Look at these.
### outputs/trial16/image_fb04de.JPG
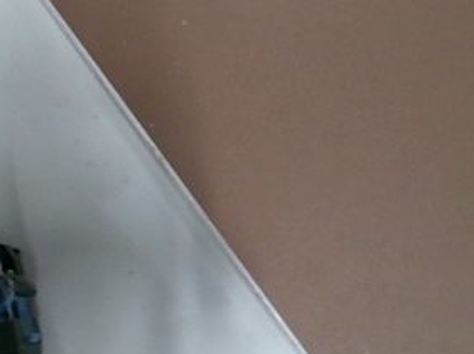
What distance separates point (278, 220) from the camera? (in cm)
36.4 centimeters.
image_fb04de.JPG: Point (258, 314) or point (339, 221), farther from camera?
Point (339, 221).
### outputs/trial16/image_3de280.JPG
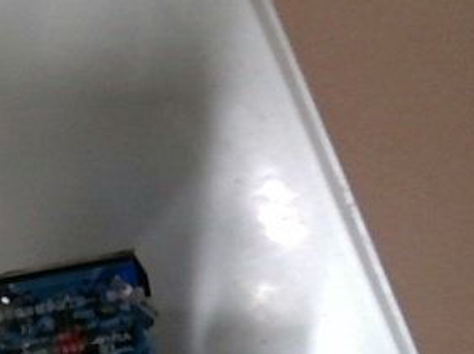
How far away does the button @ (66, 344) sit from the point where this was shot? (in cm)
12.7 centimeters.
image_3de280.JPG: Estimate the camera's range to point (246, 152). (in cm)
23.5 centimeters.
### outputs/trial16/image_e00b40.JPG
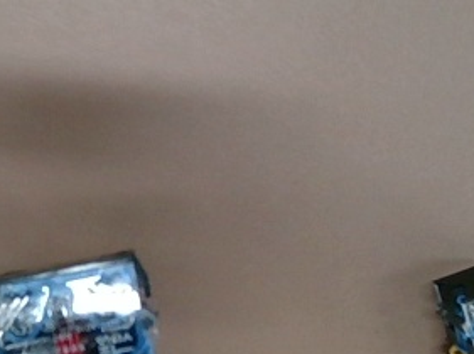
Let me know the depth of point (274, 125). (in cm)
30.2 centimeters.
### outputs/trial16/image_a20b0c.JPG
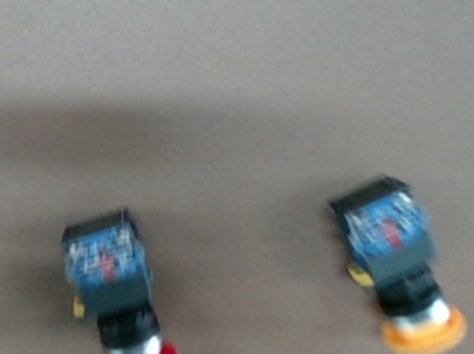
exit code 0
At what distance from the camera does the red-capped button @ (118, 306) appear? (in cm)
29.6 centimeters.
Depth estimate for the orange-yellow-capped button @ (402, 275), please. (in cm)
32.2 centimeters.
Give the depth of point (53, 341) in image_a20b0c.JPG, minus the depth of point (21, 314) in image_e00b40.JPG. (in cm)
19.8 centimeters.
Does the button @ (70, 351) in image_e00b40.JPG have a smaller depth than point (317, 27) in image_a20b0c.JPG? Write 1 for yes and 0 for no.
1
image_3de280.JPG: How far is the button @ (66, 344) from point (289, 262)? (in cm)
12.3 centimeters.
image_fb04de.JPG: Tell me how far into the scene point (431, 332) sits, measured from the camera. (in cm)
36.0 centimeters.
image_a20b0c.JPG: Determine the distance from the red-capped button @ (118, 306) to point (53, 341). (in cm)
5.4 centimeters.
